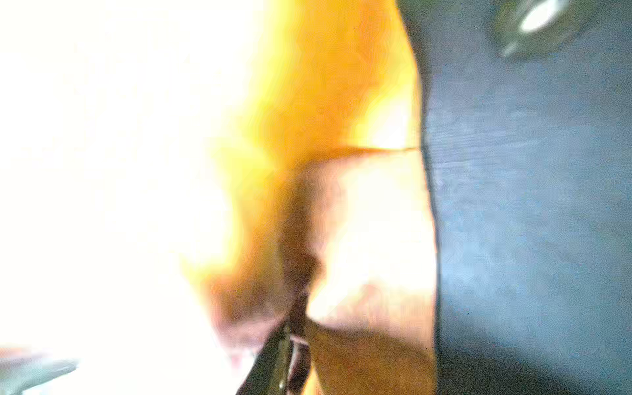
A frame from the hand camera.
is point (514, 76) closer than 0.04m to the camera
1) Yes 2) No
2
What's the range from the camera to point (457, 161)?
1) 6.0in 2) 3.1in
2
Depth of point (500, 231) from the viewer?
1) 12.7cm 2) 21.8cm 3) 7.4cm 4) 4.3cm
3
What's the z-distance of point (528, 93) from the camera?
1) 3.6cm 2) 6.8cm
2
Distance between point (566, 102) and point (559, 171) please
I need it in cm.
1.9cm
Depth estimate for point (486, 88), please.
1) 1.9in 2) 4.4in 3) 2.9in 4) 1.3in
3
